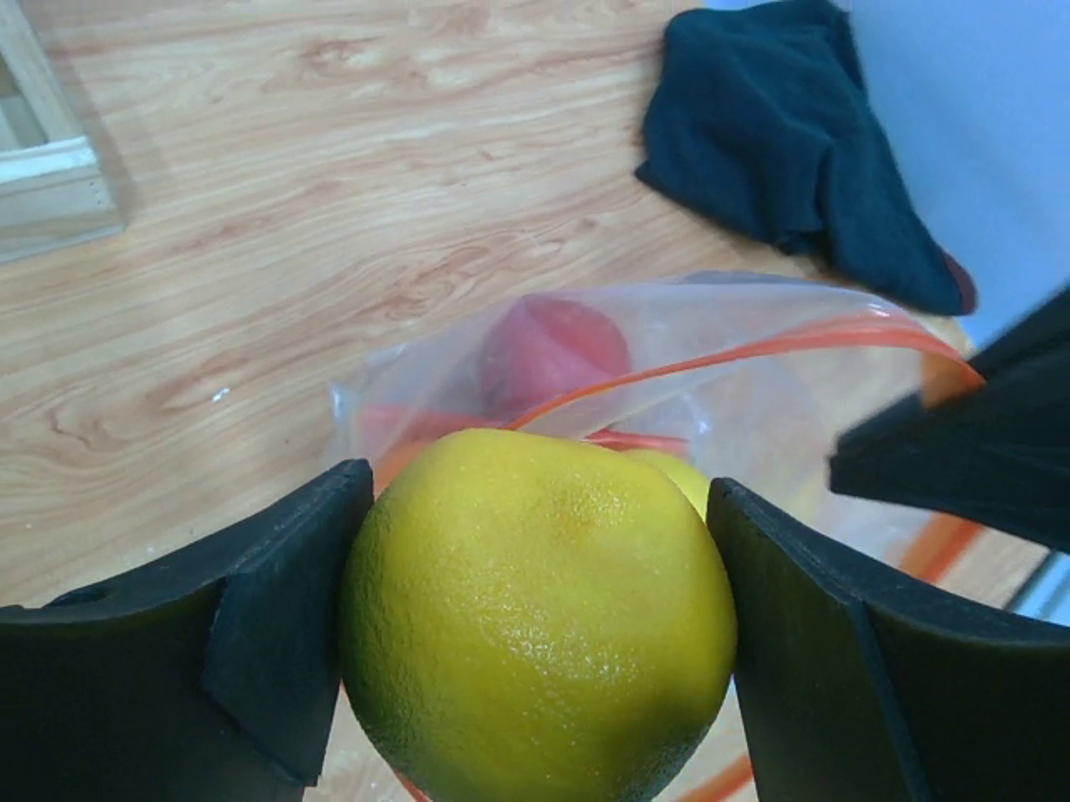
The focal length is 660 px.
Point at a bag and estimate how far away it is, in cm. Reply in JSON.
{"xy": [738, 375], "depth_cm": 41.9}
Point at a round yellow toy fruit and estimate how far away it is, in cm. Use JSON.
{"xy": [537, 625], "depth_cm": 9.7}
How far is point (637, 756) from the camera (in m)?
0.097
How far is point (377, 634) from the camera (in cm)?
10.3
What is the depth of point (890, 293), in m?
0.506
